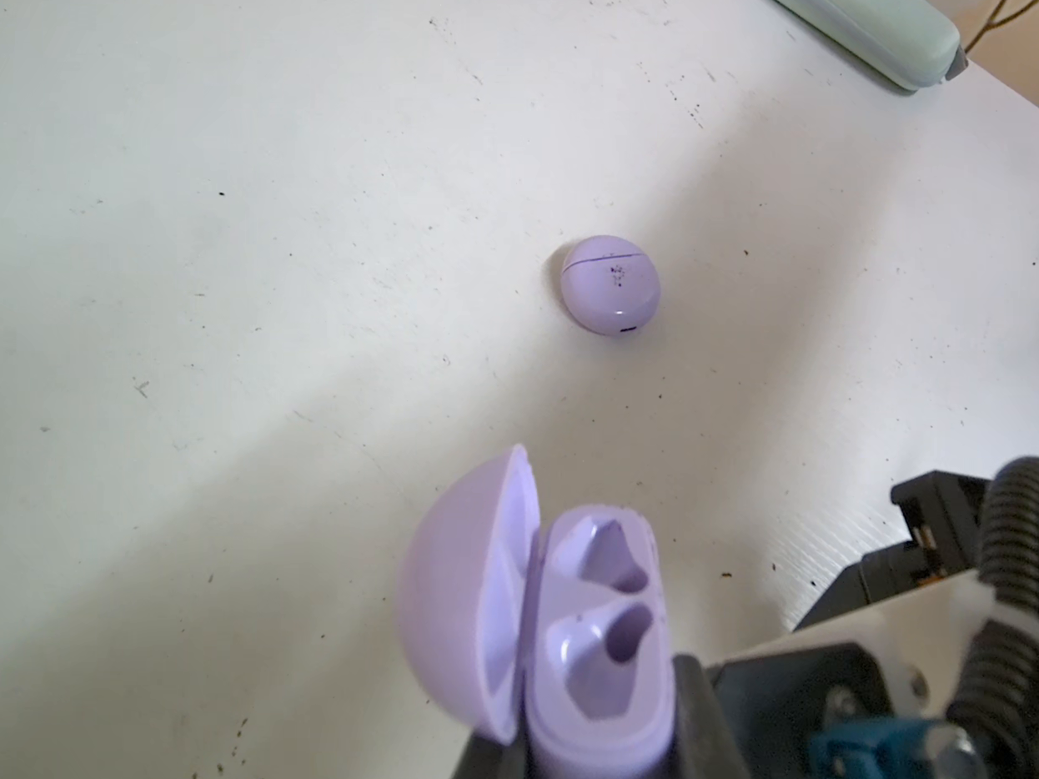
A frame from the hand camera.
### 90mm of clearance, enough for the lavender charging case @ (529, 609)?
yes

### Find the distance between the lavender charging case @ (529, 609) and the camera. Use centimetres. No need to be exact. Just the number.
9

